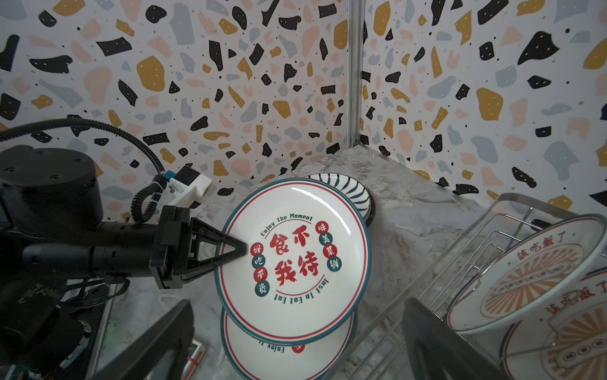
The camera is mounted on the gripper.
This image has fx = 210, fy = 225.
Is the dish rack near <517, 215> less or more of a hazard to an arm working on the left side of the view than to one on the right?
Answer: less
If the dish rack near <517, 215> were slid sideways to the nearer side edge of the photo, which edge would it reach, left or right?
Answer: right
